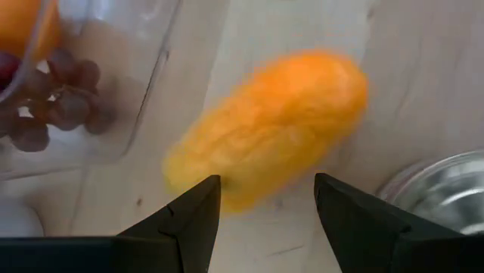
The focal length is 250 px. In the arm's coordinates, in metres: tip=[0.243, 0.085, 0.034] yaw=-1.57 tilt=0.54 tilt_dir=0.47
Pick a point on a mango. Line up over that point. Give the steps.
Mango: at (266, 126)
Where the gripper would land: (269, 181)
Offset right in the picture ≈ 0.001 m
Offset up in the picture ≈ 0.025 m
Picture right, in the arm's axes = (cos(yaw), sin(yaw)) = (cos(-1.57), sin(-1.57)) = (0.001, -1.000)
Picture up, in the arm's axes = (-sin(yaw), cos(yaw)) = (1.000, 0.001)
Move = offset right × picture right + offset up × picture up = 0.001 × (0.001, -1.000) + 0.025 × (1.000, 0.001) = (0.025, -0.001) m
New position = tip + move = (0.243, 0.085) + (0.025, -0.001) = (0.268, 0.084) m
Distance to move = √(0.025² + (-0.001)²) = 0.025 m
Lined up to begin with (within 0.02 m)? 0.025 ≥ 0.02, so no
